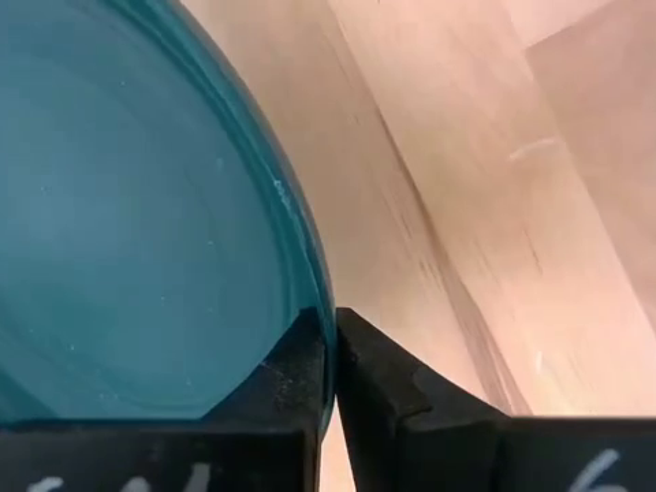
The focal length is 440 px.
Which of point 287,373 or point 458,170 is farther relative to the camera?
point 458,170

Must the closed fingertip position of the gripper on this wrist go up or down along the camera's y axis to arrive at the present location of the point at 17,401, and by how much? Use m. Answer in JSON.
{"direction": "down", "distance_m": 0.040}

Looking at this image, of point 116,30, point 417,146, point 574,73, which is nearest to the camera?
point 116,30

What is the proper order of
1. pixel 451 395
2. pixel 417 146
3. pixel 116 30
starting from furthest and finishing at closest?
pixel 417 146 → pixel 116 30 → pixel 451 395

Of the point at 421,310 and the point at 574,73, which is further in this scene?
the point at 421,310

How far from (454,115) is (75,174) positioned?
0.118m

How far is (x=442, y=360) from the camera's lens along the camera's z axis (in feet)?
0.548

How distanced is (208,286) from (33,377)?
3.67 inches

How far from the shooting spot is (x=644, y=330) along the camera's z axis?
14.0 cm

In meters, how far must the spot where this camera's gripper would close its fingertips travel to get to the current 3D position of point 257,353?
0.030

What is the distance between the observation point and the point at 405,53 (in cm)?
14.8

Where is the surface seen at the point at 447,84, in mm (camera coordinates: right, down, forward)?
(38, -52, 146)

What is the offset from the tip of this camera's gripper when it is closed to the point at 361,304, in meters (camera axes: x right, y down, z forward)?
(0.011, 0.003, 0.065)

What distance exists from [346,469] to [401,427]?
0.150m

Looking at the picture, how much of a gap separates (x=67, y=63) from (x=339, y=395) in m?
0.107

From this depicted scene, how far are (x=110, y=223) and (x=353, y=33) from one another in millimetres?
102

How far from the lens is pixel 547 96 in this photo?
13.6cm

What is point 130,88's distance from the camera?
0.357 ft

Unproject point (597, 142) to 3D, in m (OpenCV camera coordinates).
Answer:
(0.077, -0.030, 0.134)

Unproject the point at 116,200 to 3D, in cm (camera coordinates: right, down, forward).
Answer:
(-6.1, -1.3, 12.3)

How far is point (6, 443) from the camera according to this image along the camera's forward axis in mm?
33

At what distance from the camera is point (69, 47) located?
0.352ft

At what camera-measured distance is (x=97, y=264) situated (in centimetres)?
13.3

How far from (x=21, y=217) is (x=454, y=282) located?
0.478 ft

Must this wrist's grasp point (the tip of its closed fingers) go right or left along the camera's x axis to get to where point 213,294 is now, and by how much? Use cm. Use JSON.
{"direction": "left", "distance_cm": 3.4}

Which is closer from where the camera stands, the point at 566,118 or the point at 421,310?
the point at 566,118

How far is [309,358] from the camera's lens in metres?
0.077
